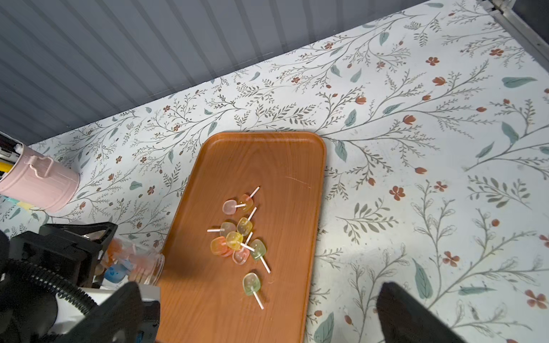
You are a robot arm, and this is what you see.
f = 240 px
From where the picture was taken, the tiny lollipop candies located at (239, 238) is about 0.332 m away.
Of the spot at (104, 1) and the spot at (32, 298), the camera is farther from the spot at (104, 1).
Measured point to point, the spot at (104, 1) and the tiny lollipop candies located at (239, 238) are 0.444 m apart.
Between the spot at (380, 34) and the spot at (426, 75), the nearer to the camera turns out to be the spot at (426, 75).
